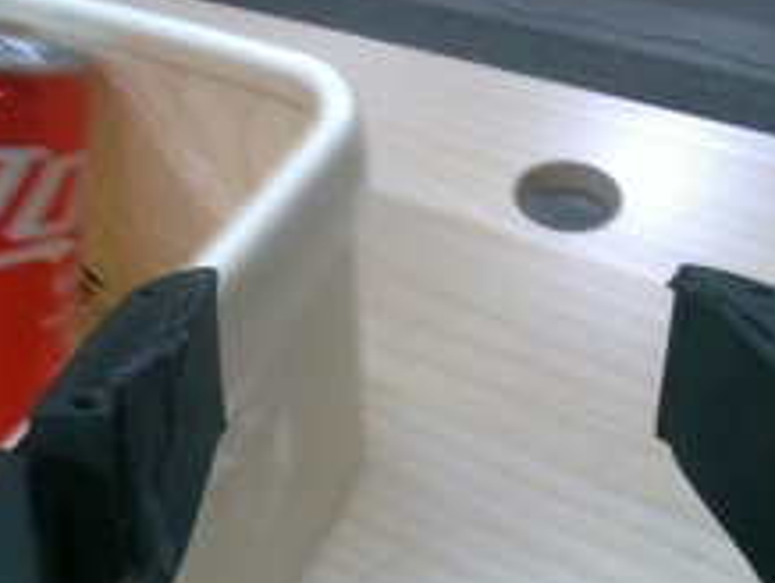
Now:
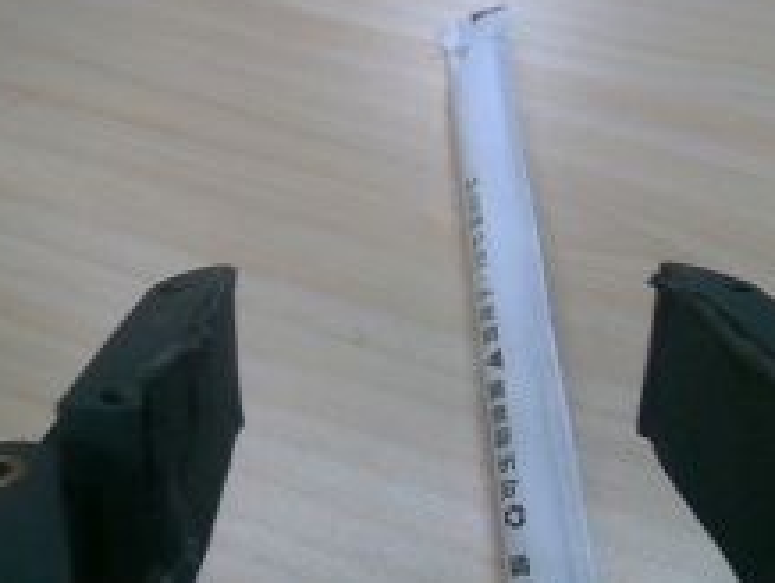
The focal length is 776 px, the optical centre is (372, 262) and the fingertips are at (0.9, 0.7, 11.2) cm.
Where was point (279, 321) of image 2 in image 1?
[627, 530]
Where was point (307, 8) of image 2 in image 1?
[623, 268]
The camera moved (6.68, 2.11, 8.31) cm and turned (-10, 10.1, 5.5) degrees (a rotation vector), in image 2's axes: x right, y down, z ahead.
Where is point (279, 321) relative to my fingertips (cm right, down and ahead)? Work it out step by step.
Match in image 1: (627, 530)
Lens distortion: small
With the camera's turn undone = (627, 530) rotated by (10, -10.1, -5.5) degrees = (491, 361)
Parallax in x = 491 - 279 = 212 px
Pixels from centre = 491 - 372 = 119 px
Depth = (focal length · move right - pixels from centre · move ahead) / parallax = (776 · 6.68 - 119 · 8.31) / 212 = (5183.68 - 988.89) / 212 = 4194.79 / 212 = 19.8 cm
Right of the camera = (x - centre x) · depth / focal length = (279 - 372) · 19.8 / 776 = -2.4 cm
Down from the camera = (y - centre y) · depth / focal length = (321 - 262) · 19.8 / 776 = 1.5 cm
From the fingertips = (right, down, depth) - fingertips = (-2.4, 1.5, 19.8) - (0.9, 0.7, 11.2) = (-3.3, 0.8, 8.6) cm
Is that point where the fingertips would close? no
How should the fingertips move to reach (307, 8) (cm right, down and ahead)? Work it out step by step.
Match in image 1: (623, 268)
Lens distortion: small
With the camera's turn undone = (623, 268) rotated by (10, -10.1, -5.5) degrees = (474, 116)
Parallax in x = 474 - 307 = 167 px
Pixels from centre = 474 - 372 = 102 px
Depth = (focal length · move right - pixels from centre · move ahead) / parallax = (776 · 6.68 - 102 · 8.31) / 167 = (5183.68 - 847.62) / 167 = 4336.06 / 167 = 26.0 cm
Right of the camera = (x - centre x) · depth / focal length = (307 - 372) · 26.0 / 776 = -2.2 cm
Down from the camera = (y - centre y) · depth / focal length = (8 - 262) · 26.0 / 776 = -8.5 cm
From the fingertips = (right, down, depth) - fingertips = (-2.2, -8.5, 26.0) - (0.9, 0.7, 11.2) = (-3.1, -9.2, 14.8) cm
Is that point where the fingertips would close? no
